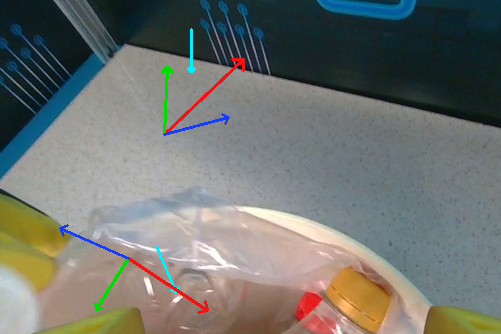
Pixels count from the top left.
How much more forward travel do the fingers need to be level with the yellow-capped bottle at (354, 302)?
~6.3 centimeters.
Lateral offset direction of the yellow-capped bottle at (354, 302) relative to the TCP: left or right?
Right.
